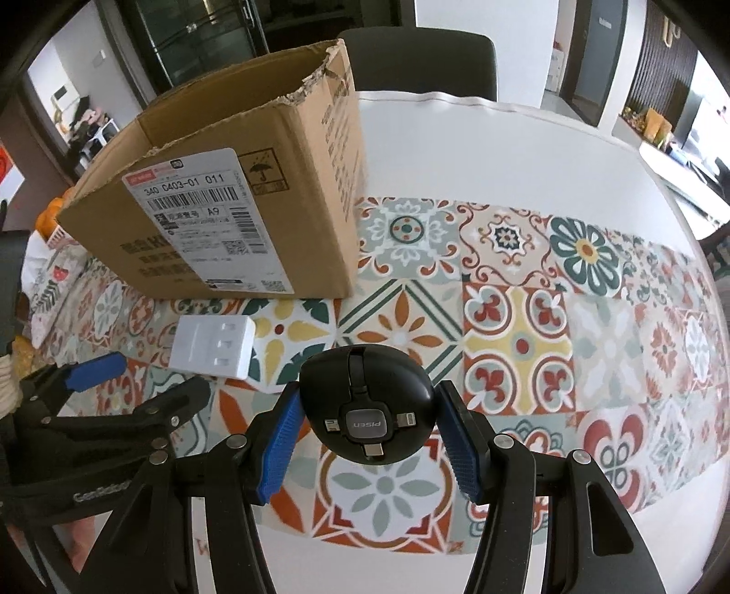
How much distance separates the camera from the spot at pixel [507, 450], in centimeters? approx. 6.6 centimeters
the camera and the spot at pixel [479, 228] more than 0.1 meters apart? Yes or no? yes
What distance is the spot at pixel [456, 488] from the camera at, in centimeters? approx. 15.0 centimeters
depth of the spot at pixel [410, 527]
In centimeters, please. approx. 14.2 centimeters
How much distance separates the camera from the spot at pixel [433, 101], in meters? approx. 0.349 meters
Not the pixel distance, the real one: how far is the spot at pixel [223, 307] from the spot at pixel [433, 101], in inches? approx. 16.9 inches
